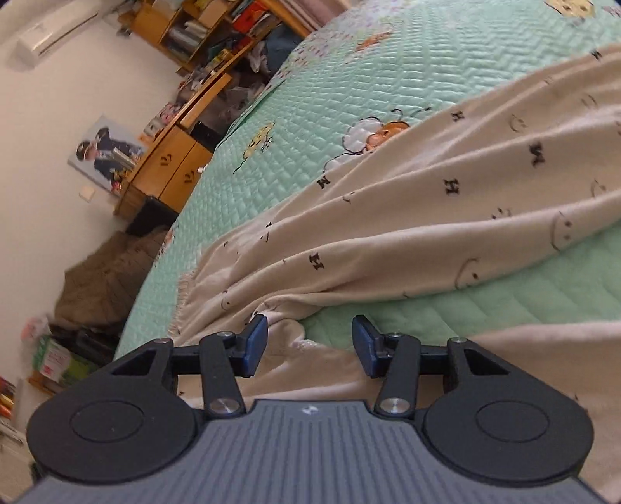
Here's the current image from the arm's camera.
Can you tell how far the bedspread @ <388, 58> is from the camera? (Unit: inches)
about 13 inches
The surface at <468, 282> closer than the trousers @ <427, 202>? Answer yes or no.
yes
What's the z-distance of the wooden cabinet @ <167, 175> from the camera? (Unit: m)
about 1.23 meters
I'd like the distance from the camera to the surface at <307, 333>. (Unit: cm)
about 18 centimeters
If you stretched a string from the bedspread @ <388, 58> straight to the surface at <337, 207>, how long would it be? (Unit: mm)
about 298 millimeters
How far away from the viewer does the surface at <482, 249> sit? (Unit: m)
about 0.11 meters
